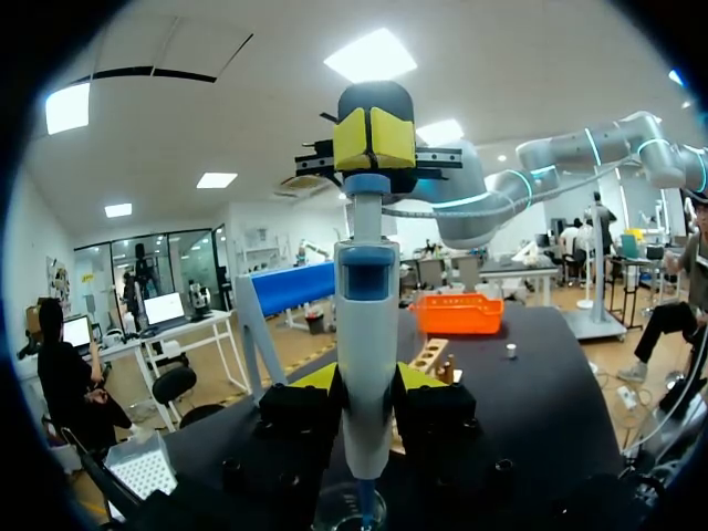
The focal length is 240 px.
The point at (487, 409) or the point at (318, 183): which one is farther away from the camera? the point at (318, 183)
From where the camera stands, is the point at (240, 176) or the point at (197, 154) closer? the point at (197, 154)
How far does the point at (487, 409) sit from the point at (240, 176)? 4.11 m
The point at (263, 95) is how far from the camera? 1.52 m
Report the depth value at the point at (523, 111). 1.93 m
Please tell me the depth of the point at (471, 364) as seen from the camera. 0.47 m
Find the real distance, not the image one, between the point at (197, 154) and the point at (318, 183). 2.60 m
